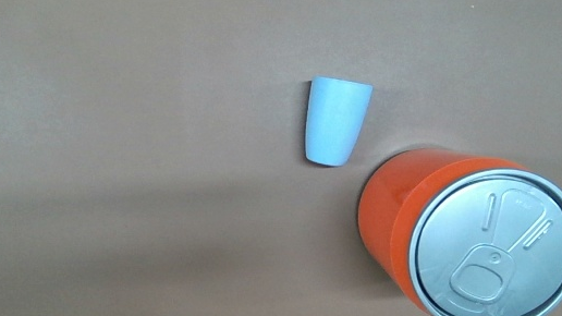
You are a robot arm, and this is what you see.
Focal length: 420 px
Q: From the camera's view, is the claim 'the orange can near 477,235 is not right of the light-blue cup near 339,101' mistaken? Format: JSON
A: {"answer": "yes"}
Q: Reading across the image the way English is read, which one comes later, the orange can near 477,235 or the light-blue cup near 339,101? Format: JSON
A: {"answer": "the orange can"}
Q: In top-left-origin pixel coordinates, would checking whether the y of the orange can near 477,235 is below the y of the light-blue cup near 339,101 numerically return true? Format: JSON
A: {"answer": "no"}
